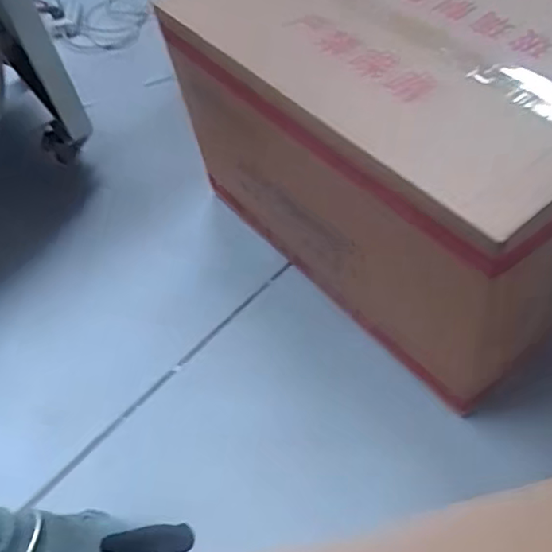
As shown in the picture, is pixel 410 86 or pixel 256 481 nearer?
pixel 410 86

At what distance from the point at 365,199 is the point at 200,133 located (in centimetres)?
41.7

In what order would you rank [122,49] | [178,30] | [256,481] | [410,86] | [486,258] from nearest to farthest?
[486,258]
[410,86]
[178,30]
[256,481]
[122,49]

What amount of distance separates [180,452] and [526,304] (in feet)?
2.37

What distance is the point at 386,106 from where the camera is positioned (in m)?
0.83

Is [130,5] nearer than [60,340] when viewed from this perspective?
No

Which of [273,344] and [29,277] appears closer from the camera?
[273,344]

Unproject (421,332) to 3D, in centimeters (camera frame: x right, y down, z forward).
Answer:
(22.7, 8.7, 90.2)

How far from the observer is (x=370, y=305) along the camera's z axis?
95.5 cm

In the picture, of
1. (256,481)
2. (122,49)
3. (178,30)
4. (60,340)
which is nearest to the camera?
(178,30)

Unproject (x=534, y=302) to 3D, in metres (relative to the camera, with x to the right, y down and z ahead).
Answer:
(0.334, 0.034, 0.740)

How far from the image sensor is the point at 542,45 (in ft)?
2.62

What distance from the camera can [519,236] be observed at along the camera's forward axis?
608 mm

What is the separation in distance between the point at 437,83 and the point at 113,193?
979 millimetres

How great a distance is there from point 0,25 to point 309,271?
890 mm

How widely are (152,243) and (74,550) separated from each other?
1.09 m

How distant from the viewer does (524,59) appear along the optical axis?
2.663 ft

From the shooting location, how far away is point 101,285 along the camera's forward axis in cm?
141.9

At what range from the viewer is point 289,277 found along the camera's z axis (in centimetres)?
113.6

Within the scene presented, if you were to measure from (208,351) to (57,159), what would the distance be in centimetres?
63.2

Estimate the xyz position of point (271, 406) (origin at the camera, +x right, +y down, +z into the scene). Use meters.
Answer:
(-0.007, 0.245, 1.112)

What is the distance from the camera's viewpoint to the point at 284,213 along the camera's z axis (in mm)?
1027

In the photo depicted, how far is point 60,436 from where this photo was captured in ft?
4.41
